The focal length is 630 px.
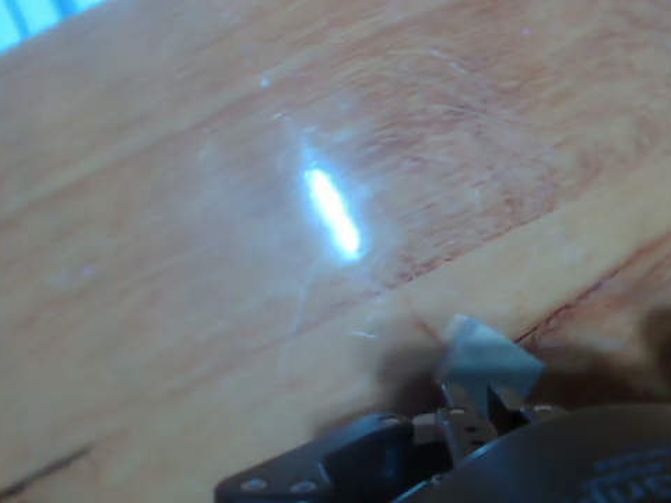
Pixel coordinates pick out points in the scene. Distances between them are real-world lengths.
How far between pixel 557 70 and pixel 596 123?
0.094 ft

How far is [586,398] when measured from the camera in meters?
0.266

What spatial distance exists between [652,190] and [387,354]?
0.135 meters

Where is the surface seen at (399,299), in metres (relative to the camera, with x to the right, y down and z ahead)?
(0.028, 0.021, 0.272)

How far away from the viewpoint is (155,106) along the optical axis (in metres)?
0.280

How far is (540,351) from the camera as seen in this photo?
268 mm

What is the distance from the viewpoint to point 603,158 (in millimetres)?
269

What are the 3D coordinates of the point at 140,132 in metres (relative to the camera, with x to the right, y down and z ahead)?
(-0.084, -0.052, 0.279)

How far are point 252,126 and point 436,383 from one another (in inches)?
5.35

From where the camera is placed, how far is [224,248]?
0.906 ft

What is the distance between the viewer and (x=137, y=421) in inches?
10.84

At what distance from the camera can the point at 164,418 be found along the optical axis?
0.275m

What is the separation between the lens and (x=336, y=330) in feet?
0.893

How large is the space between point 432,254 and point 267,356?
0.274 feet

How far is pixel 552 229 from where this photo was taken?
26.9cm

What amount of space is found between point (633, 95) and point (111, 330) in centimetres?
24.8

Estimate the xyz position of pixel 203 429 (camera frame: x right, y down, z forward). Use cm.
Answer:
(-5.6, 7.6, 27.4)

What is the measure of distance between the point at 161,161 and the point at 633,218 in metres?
0.206
